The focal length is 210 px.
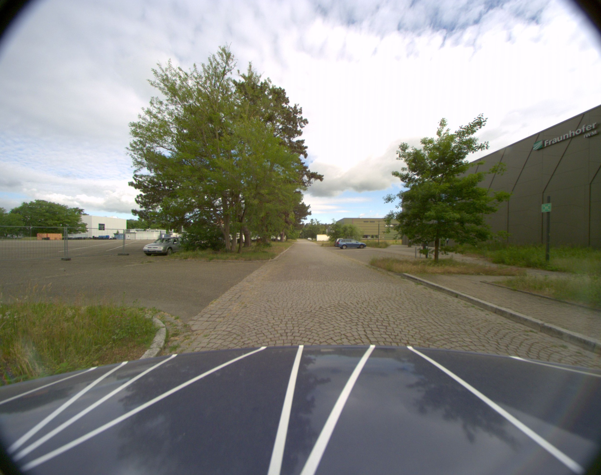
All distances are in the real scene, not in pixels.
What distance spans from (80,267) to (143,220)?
33.8 feet

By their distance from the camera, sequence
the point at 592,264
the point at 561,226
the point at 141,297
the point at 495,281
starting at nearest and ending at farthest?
the point at 141,297 → the point at 495,281 → the point at 592,264 → the point at 561,226

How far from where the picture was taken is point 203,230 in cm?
1569

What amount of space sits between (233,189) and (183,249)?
8.03 meters

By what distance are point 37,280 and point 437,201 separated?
16.4 m

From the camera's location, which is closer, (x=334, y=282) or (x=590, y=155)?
(x=334, y=282)

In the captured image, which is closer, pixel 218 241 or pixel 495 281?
pixel 495 281

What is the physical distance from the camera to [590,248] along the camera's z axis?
46.0ft

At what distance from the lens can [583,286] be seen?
5079 mm

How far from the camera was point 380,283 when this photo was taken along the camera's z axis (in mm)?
7835

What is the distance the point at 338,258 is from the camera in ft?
57.6

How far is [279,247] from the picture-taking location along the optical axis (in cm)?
2707

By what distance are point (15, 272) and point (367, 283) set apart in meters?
15.2

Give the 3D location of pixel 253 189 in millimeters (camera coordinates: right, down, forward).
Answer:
(-2794, -2880, 12123)

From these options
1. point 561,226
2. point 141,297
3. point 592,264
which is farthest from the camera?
point 561,226

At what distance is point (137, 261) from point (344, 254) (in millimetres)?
17314

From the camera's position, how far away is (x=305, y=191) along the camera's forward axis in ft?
42.8

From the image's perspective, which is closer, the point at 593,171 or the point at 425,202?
the point at 425,202

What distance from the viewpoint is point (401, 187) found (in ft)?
34.7

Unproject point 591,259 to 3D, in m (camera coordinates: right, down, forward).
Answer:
(15.19, 1.04, 11.08)

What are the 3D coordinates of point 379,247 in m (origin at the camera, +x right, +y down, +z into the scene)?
(11.67, 1.11, 31.50)

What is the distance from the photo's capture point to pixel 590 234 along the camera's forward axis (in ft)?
46.0

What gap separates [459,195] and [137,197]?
23968 millimetres
